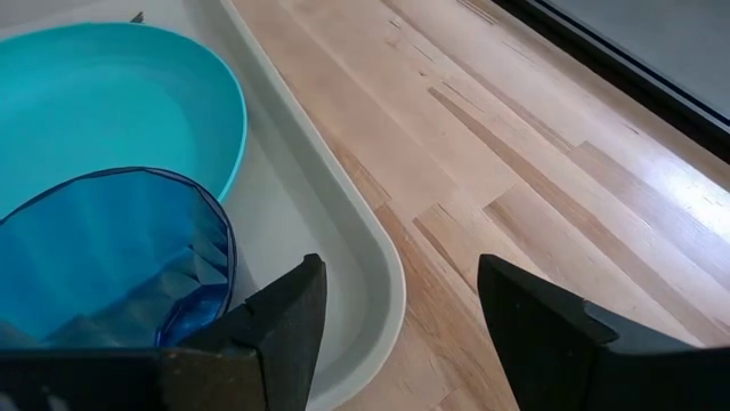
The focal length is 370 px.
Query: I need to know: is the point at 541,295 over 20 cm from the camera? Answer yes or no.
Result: no
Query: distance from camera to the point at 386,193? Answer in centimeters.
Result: 27.0 cm
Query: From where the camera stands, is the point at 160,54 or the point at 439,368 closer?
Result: the point at 439,368
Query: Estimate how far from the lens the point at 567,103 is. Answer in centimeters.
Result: 31.5 cm
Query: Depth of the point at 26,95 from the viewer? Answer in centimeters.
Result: 29.4 cm
